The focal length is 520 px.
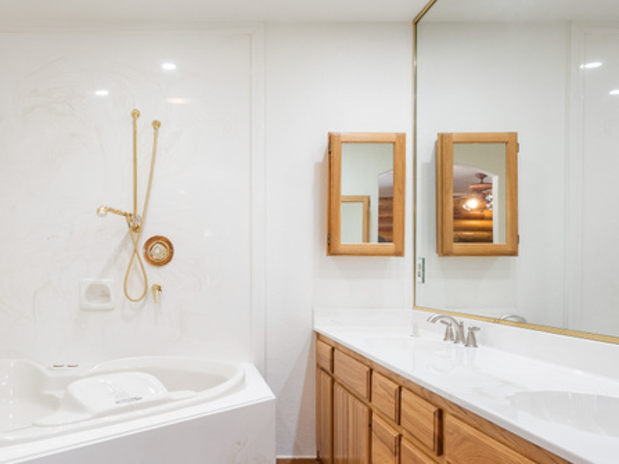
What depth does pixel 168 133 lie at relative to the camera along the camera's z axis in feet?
9.17

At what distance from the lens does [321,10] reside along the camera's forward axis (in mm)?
2890

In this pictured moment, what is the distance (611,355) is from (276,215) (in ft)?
5.43

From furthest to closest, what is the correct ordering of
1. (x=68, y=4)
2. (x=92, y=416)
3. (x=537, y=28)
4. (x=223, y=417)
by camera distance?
(x=68, y=4)
(x=537, y=28)
(x=223, y=417)
(x=92, y=416)

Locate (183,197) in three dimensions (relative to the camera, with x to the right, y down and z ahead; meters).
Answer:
(-0.71, -0.18, 2.79)

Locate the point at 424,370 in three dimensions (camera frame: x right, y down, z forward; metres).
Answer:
(0.33, 0.44, 1.72)

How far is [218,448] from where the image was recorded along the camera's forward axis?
175 cm

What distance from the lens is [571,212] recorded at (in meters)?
1.93

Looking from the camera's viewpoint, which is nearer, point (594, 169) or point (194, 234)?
point (594, 169)

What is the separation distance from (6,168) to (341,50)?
1926 mm

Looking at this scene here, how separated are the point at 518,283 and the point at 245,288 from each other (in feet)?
4.18

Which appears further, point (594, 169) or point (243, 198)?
point (243, 198)

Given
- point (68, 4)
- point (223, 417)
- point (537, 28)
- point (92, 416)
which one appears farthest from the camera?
point (68, 4)

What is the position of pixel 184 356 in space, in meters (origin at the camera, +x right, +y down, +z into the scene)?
(-0.69, 0.68, 2.72)

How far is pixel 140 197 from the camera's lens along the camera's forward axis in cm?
273

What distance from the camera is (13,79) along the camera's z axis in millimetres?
2627

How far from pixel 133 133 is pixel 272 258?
101 centimetres

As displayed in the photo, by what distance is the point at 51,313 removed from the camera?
258 cm

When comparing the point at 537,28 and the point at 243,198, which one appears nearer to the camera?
the point at 537,28

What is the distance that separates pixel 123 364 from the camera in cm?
250

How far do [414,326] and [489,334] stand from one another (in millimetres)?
663

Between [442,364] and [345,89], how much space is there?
5.61ft

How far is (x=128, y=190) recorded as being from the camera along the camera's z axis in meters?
2.72
